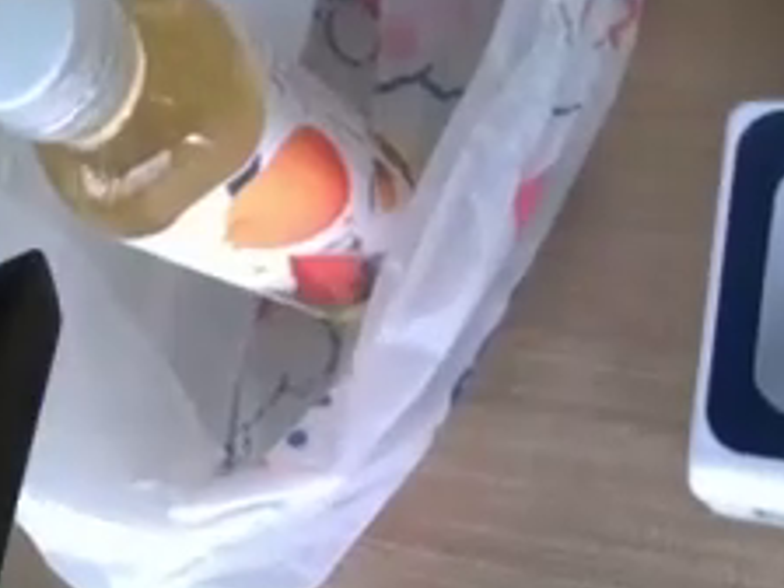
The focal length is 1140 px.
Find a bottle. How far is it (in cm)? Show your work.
Location: (204, 152)
Opposite edges: (105, 230), (248, 44)
Apparent span = √((248 − 105)² + (230 − 44)²) = 235 px
True span ≈ 6.1 cm
Depth = focal length × true span / apparent span = 1140 × 6.1 / 235 = 29.6 cm
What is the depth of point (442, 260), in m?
0.321
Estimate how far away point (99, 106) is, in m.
0.270
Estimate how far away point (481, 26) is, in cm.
39.6
